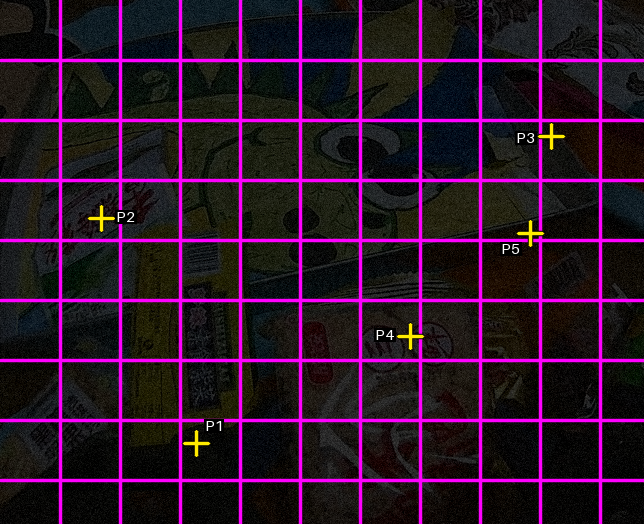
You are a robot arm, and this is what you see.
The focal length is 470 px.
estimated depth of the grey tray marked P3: 27cm
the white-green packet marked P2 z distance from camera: 24cm
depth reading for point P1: 9cm
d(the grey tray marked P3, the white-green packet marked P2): 28cm
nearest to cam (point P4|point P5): point P4
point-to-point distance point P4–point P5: 13cm
